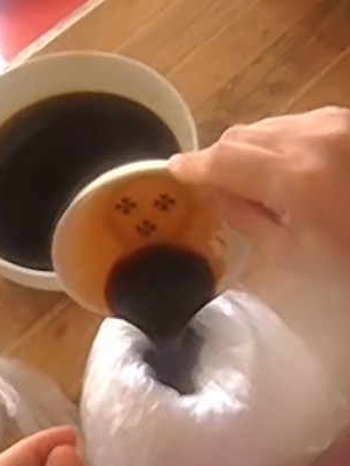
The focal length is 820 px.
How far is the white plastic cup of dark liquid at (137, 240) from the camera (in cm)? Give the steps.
Edges: (80, 191), (200, 309)
Real span ~ 9.4 cm
Span in the image = sqrt((200 - 80)**2 + (309 - 191)**2) = 168 px
Depth = focal length * real span / span in the image = 820 * 9.4 / 168 = 45.9 cm
